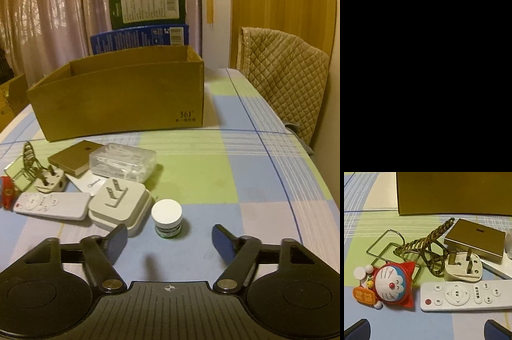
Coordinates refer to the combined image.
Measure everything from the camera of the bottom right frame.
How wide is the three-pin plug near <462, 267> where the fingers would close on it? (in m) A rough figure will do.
Best guess: 0.05 metres.
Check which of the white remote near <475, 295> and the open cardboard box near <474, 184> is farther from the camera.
The open cardboard box is the more distant one.
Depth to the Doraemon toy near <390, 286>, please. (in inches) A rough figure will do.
Looks like 8 inches.
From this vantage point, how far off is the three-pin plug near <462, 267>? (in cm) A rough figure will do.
The three-pin plug near <462, 267> sits about 25 centimetres away.
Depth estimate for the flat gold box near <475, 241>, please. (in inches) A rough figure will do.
11 inches.
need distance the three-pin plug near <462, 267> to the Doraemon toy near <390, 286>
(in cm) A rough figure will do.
roughly 10 centimetres
